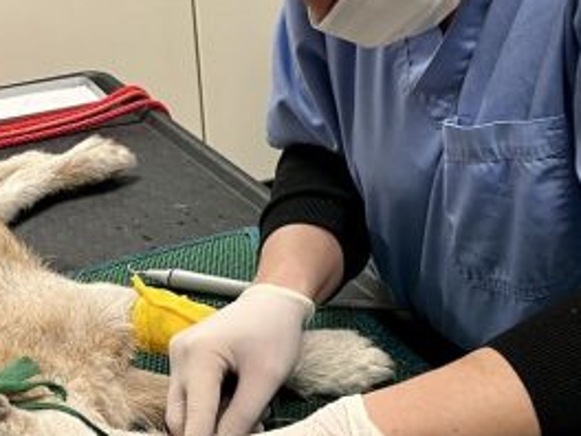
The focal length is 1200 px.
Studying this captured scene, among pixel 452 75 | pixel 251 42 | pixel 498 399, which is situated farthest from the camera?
pixel 251 42

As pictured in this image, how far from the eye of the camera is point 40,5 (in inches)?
128

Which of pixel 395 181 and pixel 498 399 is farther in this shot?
pixel 395 181

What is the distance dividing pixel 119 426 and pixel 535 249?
0.51 meters

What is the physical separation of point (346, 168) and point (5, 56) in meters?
2.08

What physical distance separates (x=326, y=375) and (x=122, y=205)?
0.58 m

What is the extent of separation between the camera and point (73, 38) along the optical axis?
3335mm

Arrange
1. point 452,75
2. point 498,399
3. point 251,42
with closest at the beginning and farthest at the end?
point 498,399, point 452,75, point 251,42

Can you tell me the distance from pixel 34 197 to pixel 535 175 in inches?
36.6

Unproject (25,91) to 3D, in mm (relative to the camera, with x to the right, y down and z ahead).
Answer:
(-465, -224, 2137)

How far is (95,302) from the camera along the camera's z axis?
4.67 ft

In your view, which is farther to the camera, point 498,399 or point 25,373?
point 25,373

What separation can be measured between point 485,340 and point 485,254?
0.12 m

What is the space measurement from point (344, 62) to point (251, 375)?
1.14 ft

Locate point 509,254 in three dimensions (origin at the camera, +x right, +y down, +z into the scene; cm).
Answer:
(20, 3, 112)

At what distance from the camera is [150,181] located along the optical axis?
178cm

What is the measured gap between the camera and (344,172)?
139 cm

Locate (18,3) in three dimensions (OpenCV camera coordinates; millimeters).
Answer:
(-722, -572, 3218)

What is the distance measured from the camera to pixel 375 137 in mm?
1238

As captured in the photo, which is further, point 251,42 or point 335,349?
point 251,42

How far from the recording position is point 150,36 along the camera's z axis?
3.42m

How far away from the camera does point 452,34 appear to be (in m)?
1.11

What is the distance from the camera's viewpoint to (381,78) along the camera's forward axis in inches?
47.5
